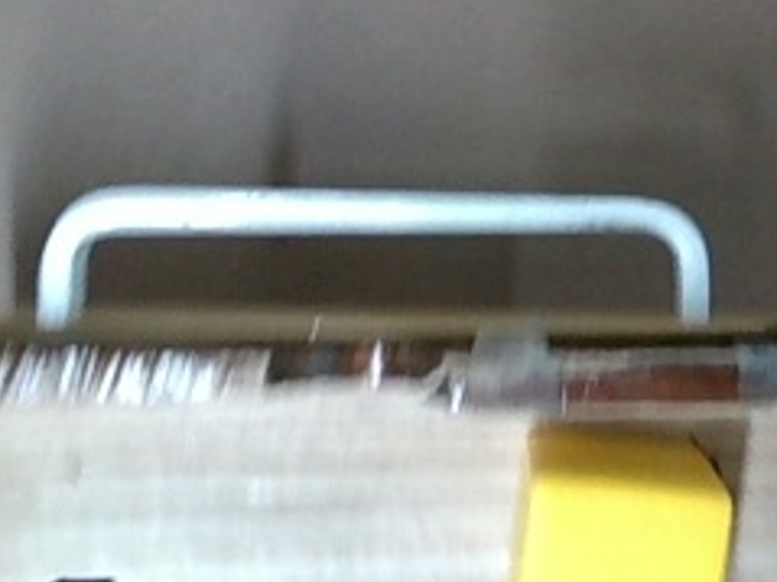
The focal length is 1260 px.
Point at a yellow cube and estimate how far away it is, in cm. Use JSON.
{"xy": [625, 560], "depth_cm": 31.2}
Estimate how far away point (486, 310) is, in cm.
46.5
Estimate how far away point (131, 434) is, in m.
0.343
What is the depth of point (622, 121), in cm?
46.6
